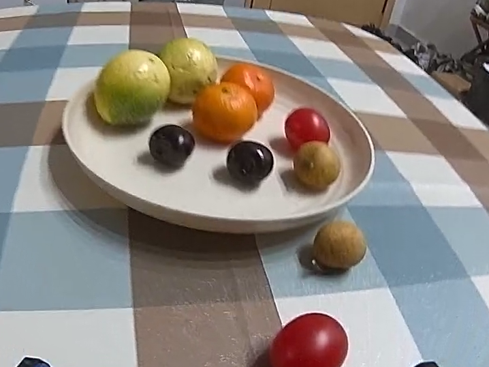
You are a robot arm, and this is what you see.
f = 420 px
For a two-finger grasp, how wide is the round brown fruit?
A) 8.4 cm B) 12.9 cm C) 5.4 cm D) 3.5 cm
D) 3.5 cm
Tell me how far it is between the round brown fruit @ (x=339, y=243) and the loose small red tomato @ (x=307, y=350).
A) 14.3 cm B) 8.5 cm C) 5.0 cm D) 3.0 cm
B) 8.5 cm
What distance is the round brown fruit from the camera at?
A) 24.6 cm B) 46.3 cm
A) 24.6 cm
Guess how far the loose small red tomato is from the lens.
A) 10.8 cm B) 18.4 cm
B) 18.4 cm
